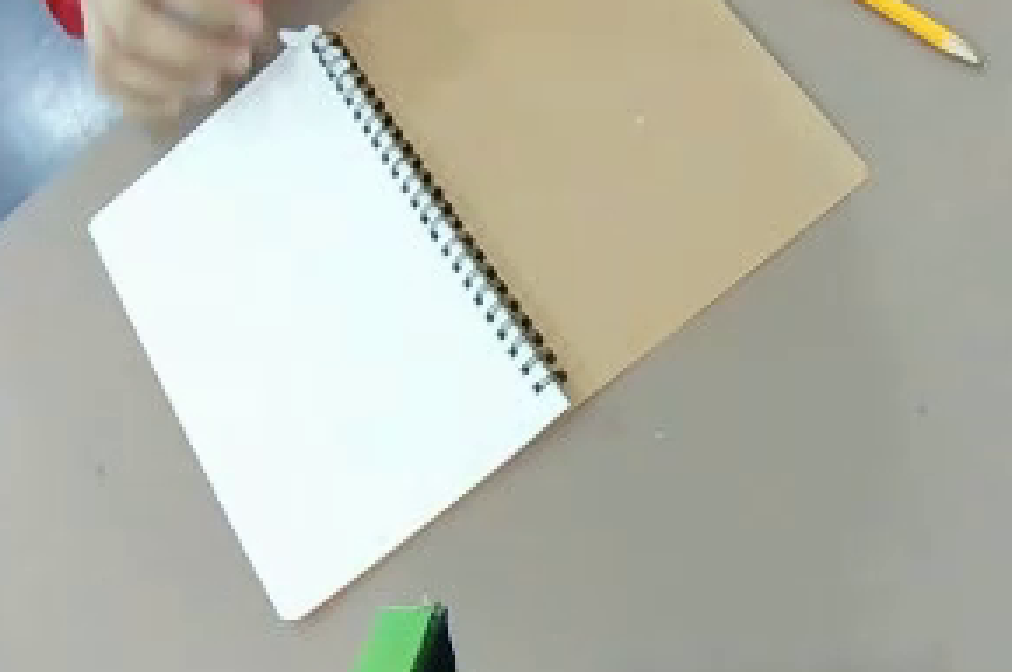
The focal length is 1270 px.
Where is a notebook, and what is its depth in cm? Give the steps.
Pixel: (491, 176)
Edge pixels: (178, 422), (716, 1)
Size in pixels = √((716 - 178)² + (422 - 1)²) = 683 px
True size ≈ 28.1 cm
Distance = focal length × true size / size in pixels = 1270 × 28.1 / 683 = 52.3 cm
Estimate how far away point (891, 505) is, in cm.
41.7
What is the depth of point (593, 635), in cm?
43.0
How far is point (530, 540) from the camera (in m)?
0.45
